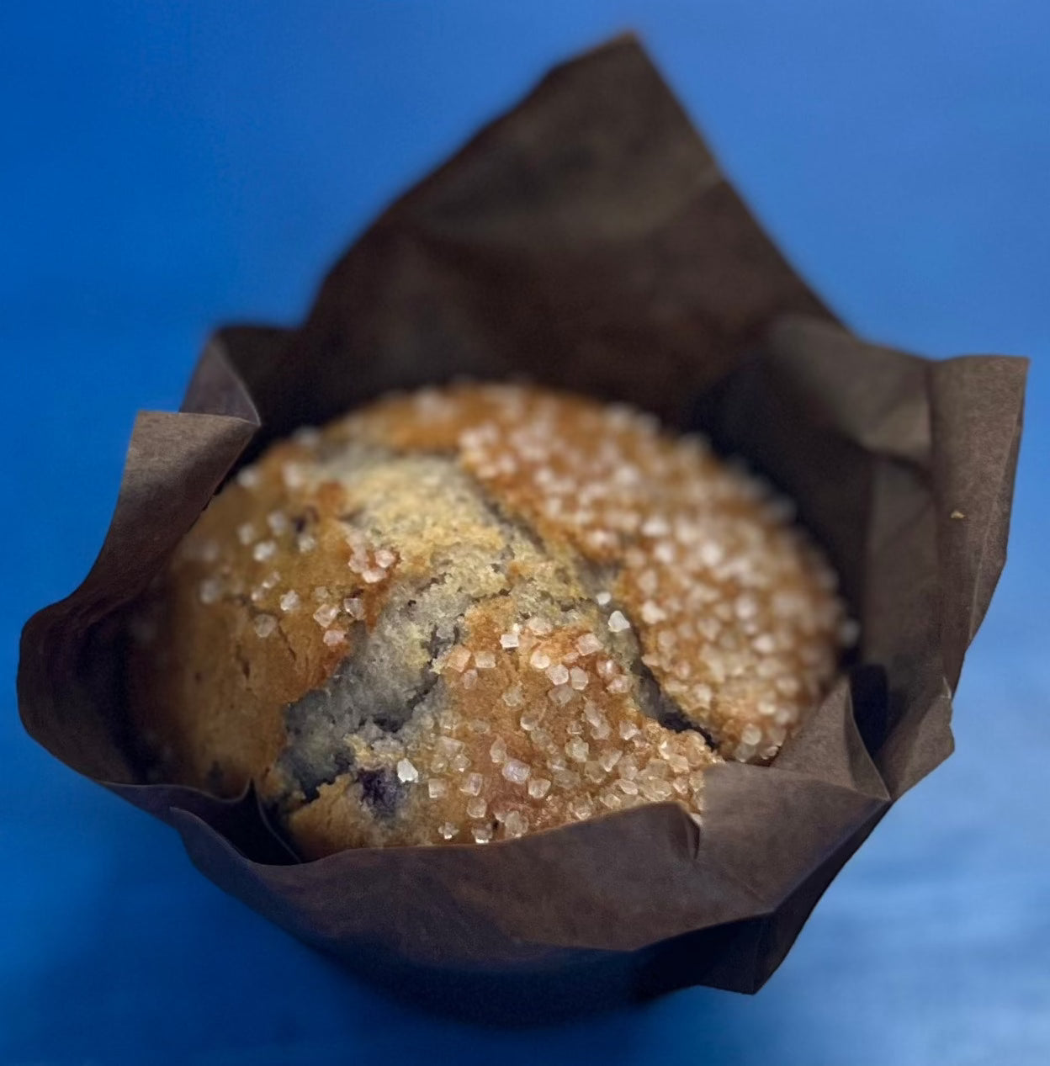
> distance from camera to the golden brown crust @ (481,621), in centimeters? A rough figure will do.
The range from the camera to the golden brown crust @ (481,621) is 17 cm.
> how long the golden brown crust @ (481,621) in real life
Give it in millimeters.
In real life, the golden brown crust @ (481,621) is about 72 mm long.
